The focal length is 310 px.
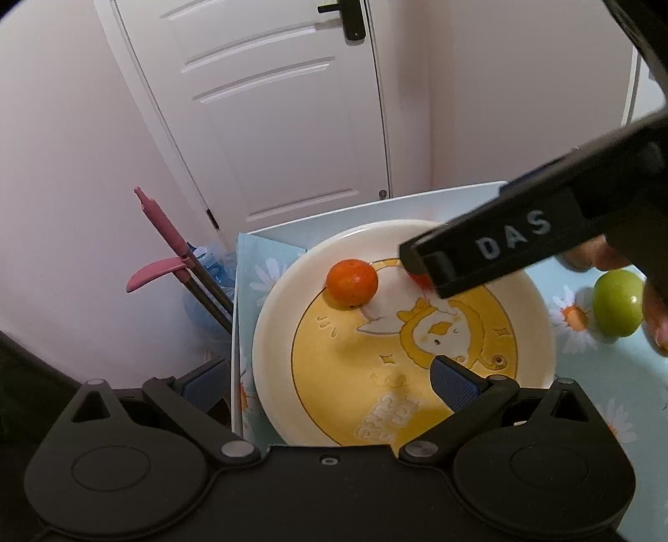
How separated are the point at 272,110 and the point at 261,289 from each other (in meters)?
0.958

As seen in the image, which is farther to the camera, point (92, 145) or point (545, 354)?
point (92, 145)

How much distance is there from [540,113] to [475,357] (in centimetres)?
59.1

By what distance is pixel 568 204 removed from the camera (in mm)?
64

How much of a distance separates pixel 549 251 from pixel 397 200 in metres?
0.203

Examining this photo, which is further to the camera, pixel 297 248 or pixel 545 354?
pixel 297 248

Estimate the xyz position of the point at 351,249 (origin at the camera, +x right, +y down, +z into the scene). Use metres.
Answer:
(0.018, -0.032, 0.255)

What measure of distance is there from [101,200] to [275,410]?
78.6 centimetres

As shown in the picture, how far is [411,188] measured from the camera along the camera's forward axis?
1.302m

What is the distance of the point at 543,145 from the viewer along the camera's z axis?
19.50 inches

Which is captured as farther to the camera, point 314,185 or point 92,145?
point 314,185

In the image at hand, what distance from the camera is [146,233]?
0.846 metres

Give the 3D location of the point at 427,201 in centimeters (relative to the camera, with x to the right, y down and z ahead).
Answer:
(9.0, -8.0, 27.0)

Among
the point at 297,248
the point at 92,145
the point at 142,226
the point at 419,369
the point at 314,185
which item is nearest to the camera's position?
the point at 419,369

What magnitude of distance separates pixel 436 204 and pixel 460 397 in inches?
8.36

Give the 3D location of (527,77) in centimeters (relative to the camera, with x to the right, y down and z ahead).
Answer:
(41.5, -44.5, 44.0)

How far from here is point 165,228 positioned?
0.350 metres

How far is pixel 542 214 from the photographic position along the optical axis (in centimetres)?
7.1

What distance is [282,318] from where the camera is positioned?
0.743 ft

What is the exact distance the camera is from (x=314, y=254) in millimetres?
246

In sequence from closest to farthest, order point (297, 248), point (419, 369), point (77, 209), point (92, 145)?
point (419, 369) < point (297, 248) < point (77, 209) < point (92, 145)

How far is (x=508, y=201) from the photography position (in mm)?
77

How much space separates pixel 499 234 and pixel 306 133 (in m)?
1.112
